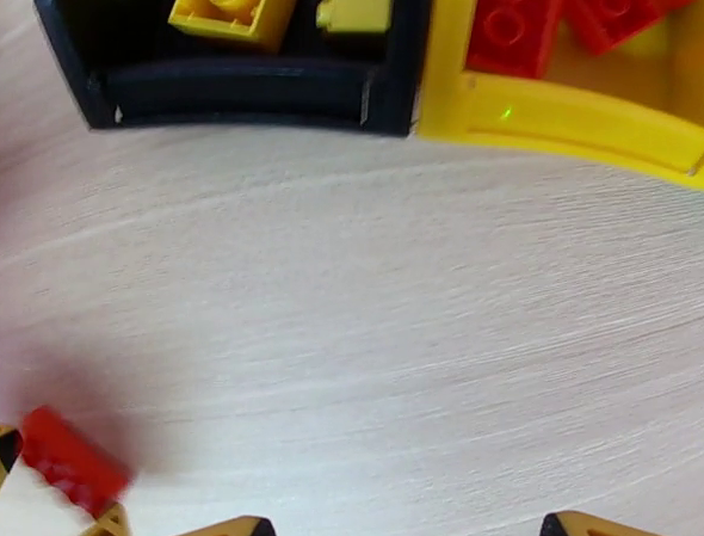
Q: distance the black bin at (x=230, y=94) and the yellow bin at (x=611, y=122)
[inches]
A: 4.8 in
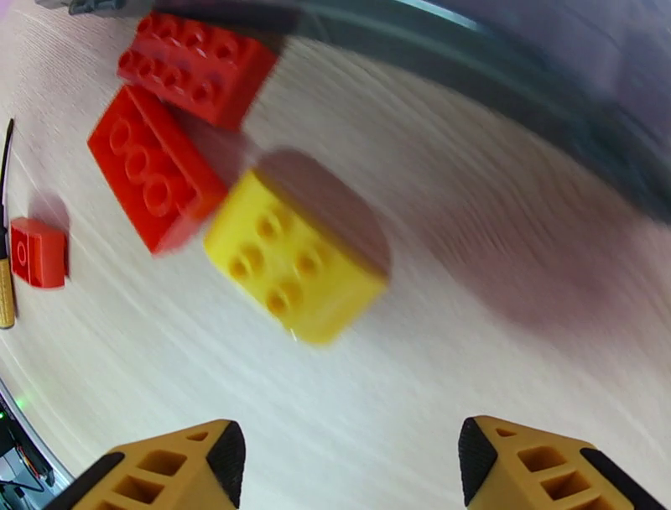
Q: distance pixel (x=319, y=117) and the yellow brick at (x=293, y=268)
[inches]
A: 2.1 in
